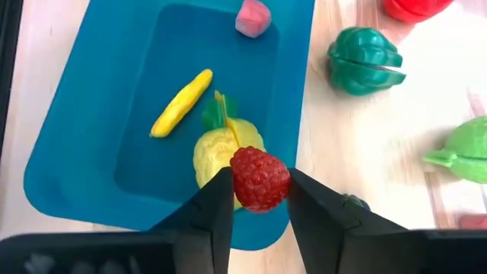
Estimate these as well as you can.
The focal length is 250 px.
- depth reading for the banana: 7.1 inches.
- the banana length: 2.6 inches.
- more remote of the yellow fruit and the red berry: The yellow fruit.
